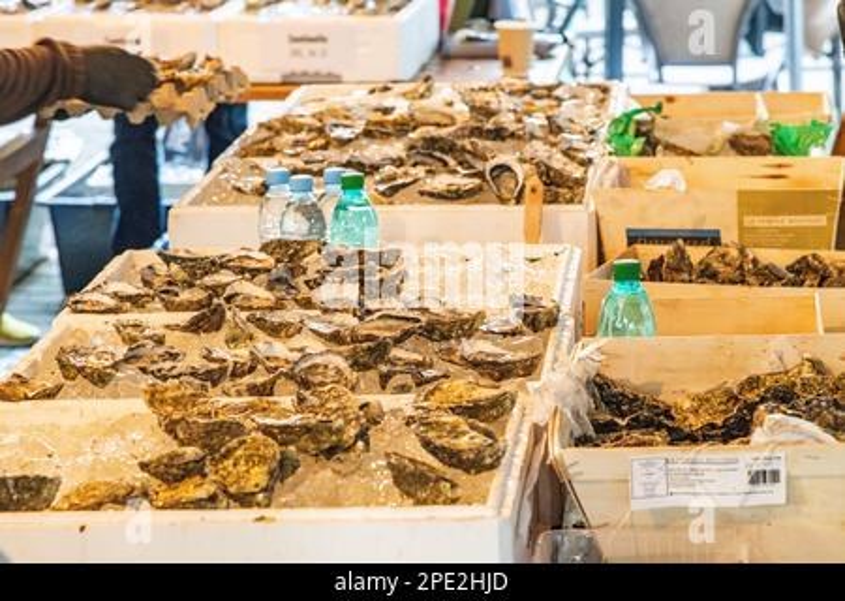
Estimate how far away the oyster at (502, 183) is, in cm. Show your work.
Edges: (504, 155), (504, 203)
Actual span ≈ 8.4 cm
Span in pixels = 203 - 155 = 48 px
Focal length ≈ 1660 px
Depth = focal length * actual span / span in pixels = 1660 * 8.4 / 48 = 290.5 cm
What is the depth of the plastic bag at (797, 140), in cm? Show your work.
Edges: (769, 135), (832, 130)
Actual span ≈ 12.9 cm
Span in pixels = sqrt((832 - 769)^2 + (135 - 130)^2) = 63 px
Depth = focal length * actual span / span in pixels = 1660 * 12.9 / 63 = 339.9 cm
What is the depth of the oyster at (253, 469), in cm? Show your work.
Edges: (273, 439), (227, 499)
Actual span ≈ 7.5 cm
Span in pixels = sqrt((273 - 227)^2 + (499 - 439)^2) = 76 px
Depth = focal length * actual span / span in pixels = 1660 * 7.5 / 76 = 163.8 cm
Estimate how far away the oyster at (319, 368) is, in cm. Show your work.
Edges: (290, 371), (355, 373)
Actual span ≈ 7.9 cm
Span in pixels = sqrt((355 - 290)^2 + (373 - 371)^2) = 65 px
Depth = focal length * actual span / span in pixels = 1660 * 7.9 / 65 = 201.8 cm
